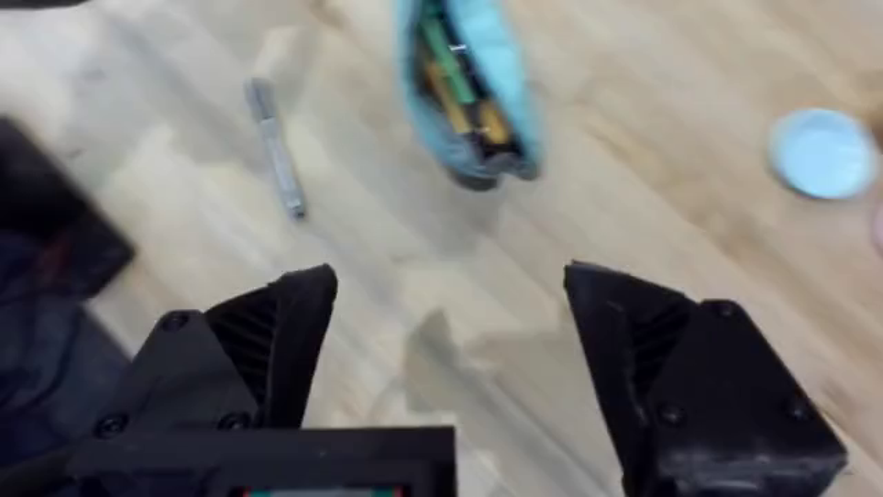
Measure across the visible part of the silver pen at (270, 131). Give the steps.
Real span ≈ 14.1 cm
Endpoints: (255, 79), (295, 217)
Span in pixels = √((295 − 255)² + (217 − 79)²) = 144 px
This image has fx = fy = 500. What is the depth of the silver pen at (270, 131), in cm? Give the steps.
Depth = focal length × real span ÷ span in pixels = 500 × 14.1 ÷ 144 = 49.0 cm
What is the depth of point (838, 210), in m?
0.44
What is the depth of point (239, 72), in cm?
49.4
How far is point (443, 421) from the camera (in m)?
0.44
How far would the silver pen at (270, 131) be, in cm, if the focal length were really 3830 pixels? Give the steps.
Depth = focal length × real span ÷ span in pixels = 3830 × 14.1 ÷ 144 = 375.0 cm
